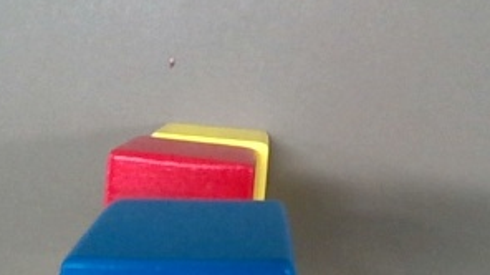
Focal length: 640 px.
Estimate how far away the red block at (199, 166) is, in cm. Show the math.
True span ≈ 4.8 cm
Edge pixels: (109, 170), (256, 165)
Span in the image = sqrt((256 - 109)^2 + (170 - 165)^2) = 147 px
Depth = focal length * true span / span in the image = 640 * 4.8 / 147 = 20.9 cm
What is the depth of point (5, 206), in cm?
31.4
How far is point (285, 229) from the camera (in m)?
0.15
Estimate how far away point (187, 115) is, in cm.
30.7
